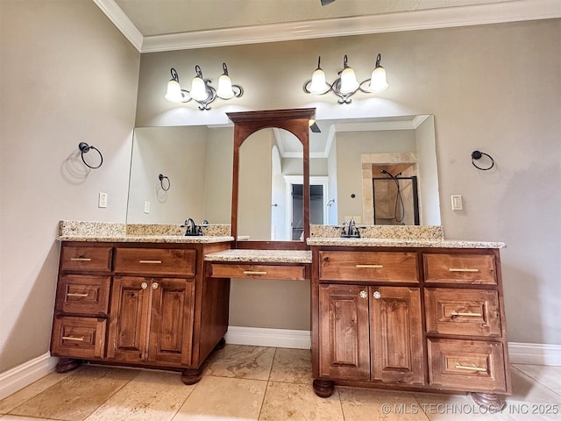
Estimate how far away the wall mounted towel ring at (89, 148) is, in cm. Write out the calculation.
Edges: (90, 144), (90, 169)
True size ≈ 16.6 cm
Size in the image = 169 − 144 = 25 px
Focal length ≈ 240 px
Depth = focal length × true size / size in the image = 240 × 16.6 / 25 = 159.4 cm
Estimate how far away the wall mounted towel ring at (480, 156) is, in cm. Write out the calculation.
Edges: (470, 160), (494, 160)
True size ≈ 17.2 cm
Size in the image = 494 − 470 = 24 px
Depth = focal length × true size / size in the image = 240 × 17.2 / 24 = 172.0 cm
